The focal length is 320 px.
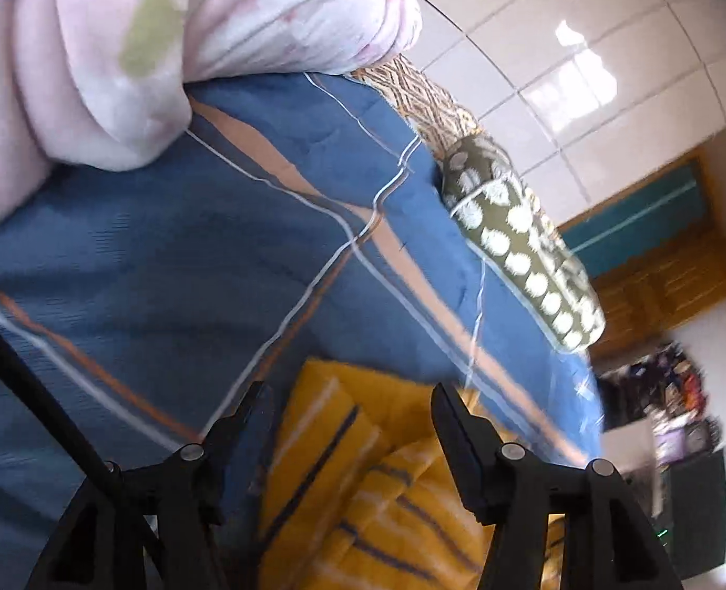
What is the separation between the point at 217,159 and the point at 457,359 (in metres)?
0.277

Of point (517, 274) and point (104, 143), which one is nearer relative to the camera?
point (104, 143)

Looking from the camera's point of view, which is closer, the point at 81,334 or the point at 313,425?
the point at 81,334

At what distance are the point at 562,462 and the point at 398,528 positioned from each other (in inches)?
16.68

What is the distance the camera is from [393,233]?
30.4cm

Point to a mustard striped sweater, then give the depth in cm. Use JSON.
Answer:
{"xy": [399, 541], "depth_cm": 13.9}

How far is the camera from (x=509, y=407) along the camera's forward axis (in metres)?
0.347

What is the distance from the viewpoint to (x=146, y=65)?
79 millimetres

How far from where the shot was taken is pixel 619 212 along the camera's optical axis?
7.331 ft

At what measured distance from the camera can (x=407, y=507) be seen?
0.498 ft

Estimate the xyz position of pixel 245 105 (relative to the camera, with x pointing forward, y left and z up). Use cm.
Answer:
(24.1, 10.3, 17.1)

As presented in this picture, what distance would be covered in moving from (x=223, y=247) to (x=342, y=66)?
302 mm

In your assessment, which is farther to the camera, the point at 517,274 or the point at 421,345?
the point at 517,274

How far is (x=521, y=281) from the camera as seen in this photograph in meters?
0.436

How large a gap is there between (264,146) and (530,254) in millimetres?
366

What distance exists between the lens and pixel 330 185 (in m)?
0.266

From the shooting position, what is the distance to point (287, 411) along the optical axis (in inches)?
6.21

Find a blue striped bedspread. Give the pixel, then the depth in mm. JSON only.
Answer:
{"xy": [157, 246], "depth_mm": 147}

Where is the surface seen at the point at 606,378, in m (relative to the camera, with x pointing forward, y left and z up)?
(1.845, -1.821, -0.603)
